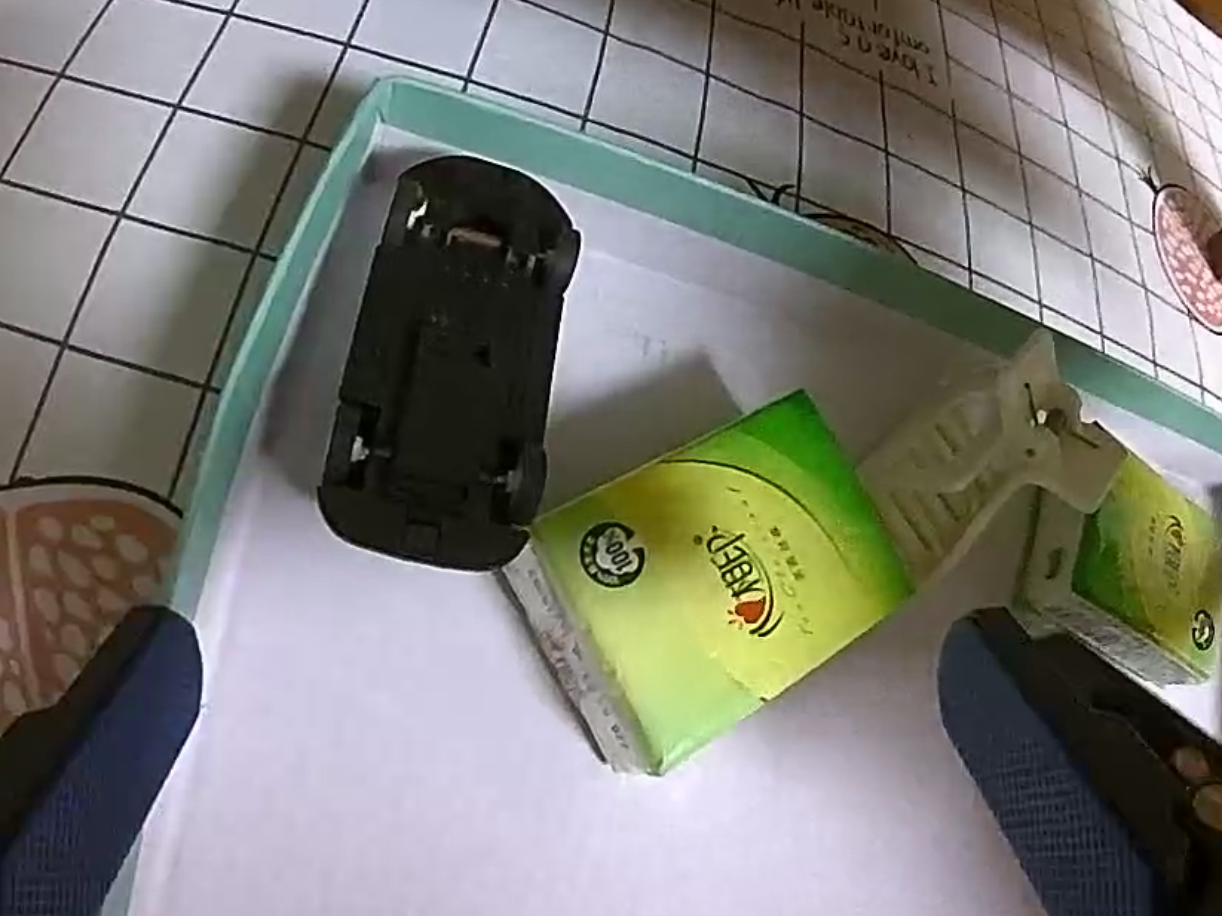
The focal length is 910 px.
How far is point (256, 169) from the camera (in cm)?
17.8
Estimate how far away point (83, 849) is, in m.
0.07
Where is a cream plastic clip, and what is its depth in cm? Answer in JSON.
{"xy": [994, 460], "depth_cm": 16.3}
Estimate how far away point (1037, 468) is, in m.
0.16
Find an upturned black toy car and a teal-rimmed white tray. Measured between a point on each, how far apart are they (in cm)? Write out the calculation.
Upturned black toy car: pixel (455, 357), depth ≈ 14.8 cm
Teal-rimmed white tray: pixel (288, 275), depth ≈ 14.1 cm
Offset in the image plane ≈ 2.9 cm
Depth offset = 14.8 - 14.1 = 0.7 cm
Straight-line distance = sqrt(offset in the image plane^2 + depth offset^2) = sqrt(2.9^2 + 0.7^2) = 3.0 cm
